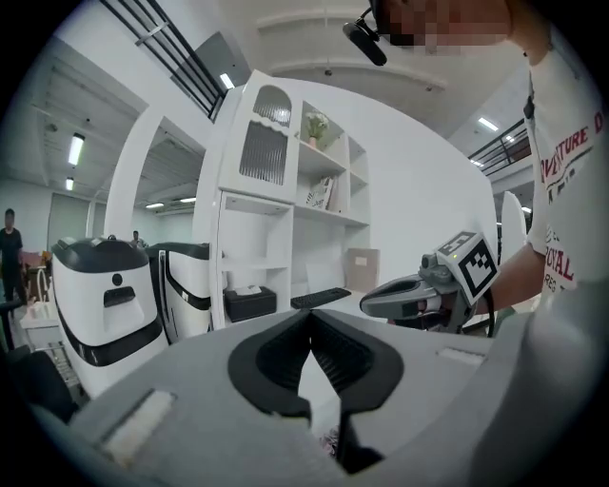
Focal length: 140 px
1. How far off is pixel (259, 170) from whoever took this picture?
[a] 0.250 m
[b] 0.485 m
[b]
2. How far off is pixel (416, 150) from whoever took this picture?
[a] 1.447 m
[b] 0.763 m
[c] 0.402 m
[b]
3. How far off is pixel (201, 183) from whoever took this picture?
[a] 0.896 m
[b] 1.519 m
[b]
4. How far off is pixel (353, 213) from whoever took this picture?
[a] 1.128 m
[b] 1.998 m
[a]
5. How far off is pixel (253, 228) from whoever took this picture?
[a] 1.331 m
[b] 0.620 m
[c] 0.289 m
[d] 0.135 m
[a]
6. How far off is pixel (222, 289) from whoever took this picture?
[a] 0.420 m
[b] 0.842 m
[a]
